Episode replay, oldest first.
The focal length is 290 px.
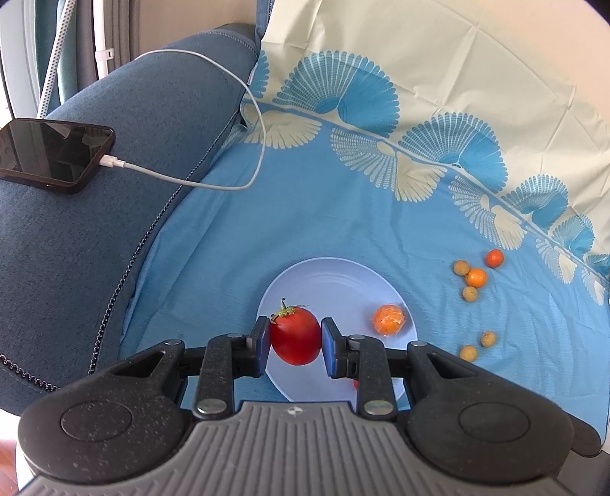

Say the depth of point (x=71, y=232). 6.7 inches
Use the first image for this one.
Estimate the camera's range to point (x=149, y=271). 11.7 inches
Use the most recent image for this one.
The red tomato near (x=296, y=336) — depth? 5.3 inches
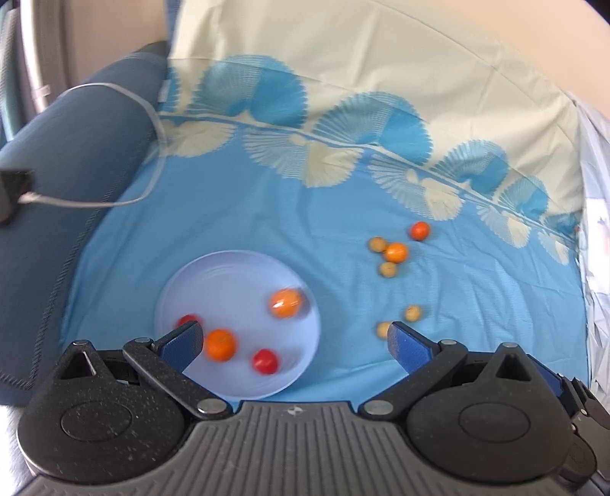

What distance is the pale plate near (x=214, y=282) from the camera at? 13.9 inches
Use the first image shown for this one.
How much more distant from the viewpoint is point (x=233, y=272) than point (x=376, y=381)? 10.1 inches
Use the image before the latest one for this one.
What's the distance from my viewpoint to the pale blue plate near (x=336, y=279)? 13.6 inches
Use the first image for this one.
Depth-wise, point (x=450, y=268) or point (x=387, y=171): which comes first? point (x=450, y=268)
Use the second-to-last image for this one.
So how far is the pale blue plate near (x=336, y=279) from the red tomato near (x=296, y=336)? 8.6 inches
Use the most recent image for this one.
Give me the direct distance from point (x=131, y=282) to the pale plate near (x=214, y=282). 4.5 inches
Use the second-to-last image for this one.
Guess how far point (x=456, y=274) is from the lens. 16.4 inches
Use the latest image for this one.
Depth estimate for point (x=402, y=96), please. 20.0 inches
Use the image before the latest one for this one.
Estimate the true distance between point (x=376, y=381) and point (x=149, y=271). 11.8 inches
